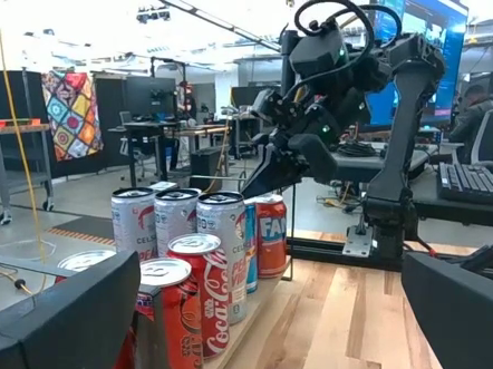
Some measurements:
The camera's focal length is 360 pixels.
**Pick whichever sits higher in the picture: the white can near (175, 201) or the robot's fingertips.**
The white can near (175, 201)

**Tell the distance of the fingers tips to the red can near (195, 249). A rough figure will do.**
0.26 m

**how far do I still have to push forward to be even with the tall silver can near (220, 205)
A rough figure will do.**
0.28 m

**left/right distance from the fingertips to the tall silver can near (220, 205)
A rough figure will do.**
0.03 m to the left

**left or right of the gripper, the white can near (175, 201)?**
Left

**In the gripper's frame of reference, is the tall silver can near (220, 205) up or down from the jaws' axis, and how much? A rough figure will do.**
0.08 m down

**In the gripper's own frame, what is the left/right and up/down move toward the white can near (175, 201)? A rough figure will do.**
0.09 m to the left; 0.09 m down

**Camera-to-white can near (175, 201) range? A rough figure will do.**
0.42 m

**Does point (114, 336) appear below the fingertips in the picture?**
Yes

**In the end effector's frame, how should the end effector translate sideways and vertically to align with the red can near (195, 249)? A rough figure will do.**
0.05 m to the left; 0.11 m down

